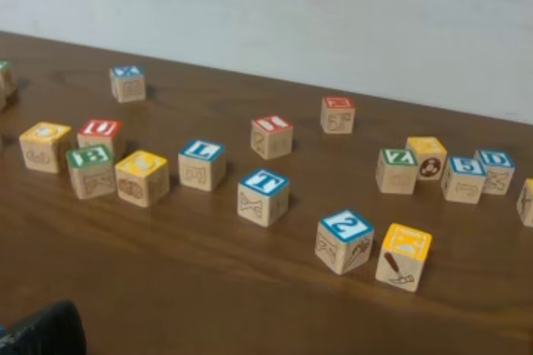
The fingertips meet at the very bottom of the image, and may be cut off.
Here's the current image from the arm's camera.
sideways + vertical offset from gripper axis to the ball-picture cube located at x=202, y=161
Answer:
Shift 9.9cm left and 8.7cm down.
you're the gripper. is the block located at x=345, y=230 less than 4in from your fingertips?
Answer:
no
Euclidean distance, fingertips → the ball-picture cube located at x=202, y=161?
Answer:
Around 31.6cm to the ball-picture cube located at x=202, y=161.
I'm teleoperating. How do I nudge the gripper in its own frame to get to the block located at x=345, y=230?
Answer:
Go 1.5cm right, 10.9cm down and 21.7cm forward.
